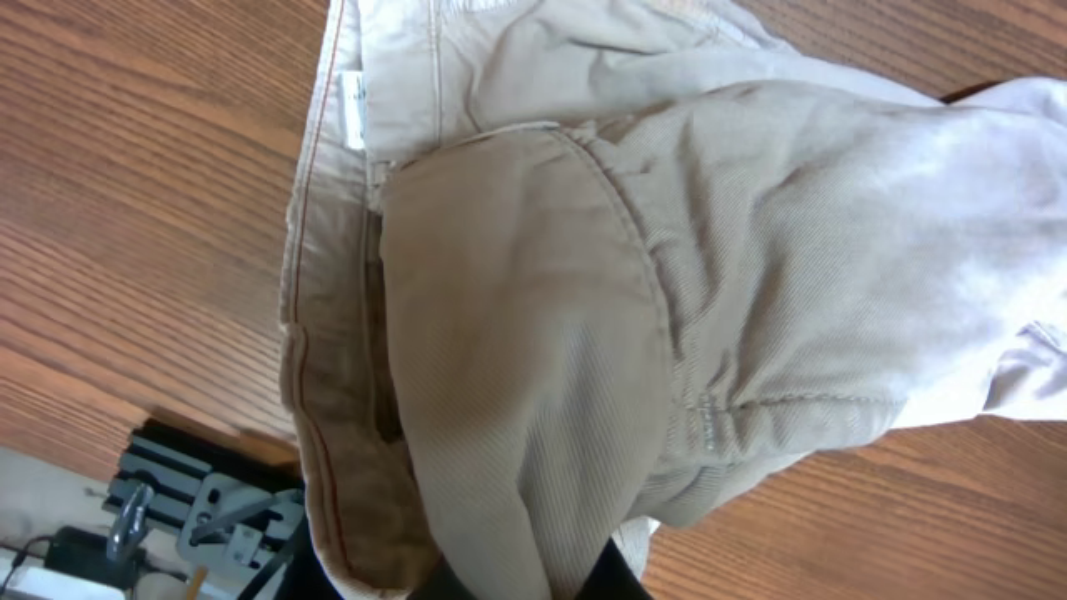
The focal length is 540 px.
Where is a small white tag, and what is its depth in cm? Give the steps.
Pixel: (354, 92)
Opposite edges: (352, 72), (352, 149)
Size in the image = 149 - 72 = 77 px
Physical size ≈ 4.0 cm
Distance = focal length * physical size / size in the image = 540 * 4.0 / 77 = 28.1 cm
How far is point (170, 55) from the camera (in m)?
0.287
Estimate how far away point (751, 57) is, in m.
0.296
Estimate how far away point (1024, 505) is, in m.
0.400
